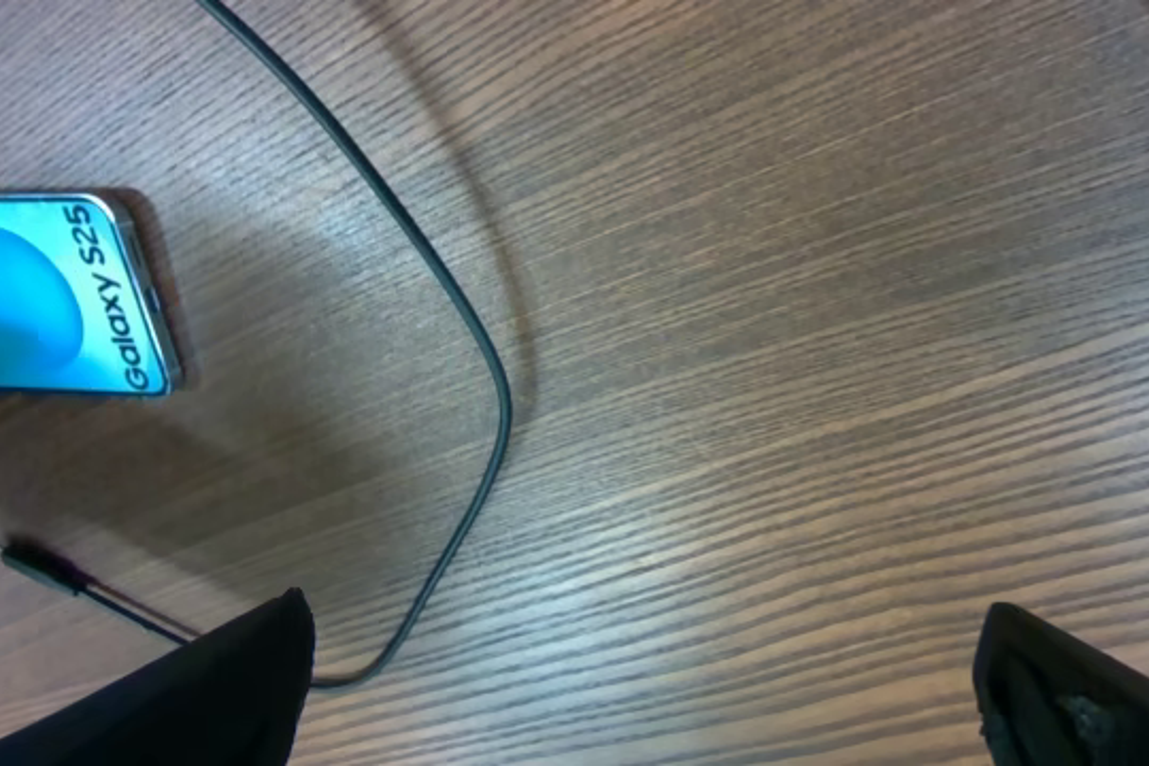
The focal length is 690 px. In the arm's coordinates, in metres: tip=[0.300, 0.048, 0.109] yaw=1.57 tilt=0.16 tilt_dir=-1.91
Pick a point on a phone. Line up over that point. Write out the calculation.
Phone: at (67, 318)
Where the gripper would land: (706, 352)
Gap right in the image ≈ -0.219 m
Gap up in the image ≈ -0.001 m
Image right, in the arm's axes = (cos(yaw), sin(yaw)) = (cos(1.57), sin(1.57)) = (0.001, 1.000)
Image up, in the arm's axes = (-sin(yaw), cos(yaw)) = (-1.000, 0.001)
Move = gap right × image right + gap up × image up = -0.219 × (0.001, 1.000) + (-0.001) × (-1.000, 0.001) = (0.001, -0.219) m
New position = tip + move = (0.300, 0.048) + (0.001, -0.219) = (0.301, -0.171) m
Distance to move = √(0.001² + (-0.219)²) = 0.219 m
Lined up to begin with (within 0.02 m)? 0.219 ≥ 0.02, so no
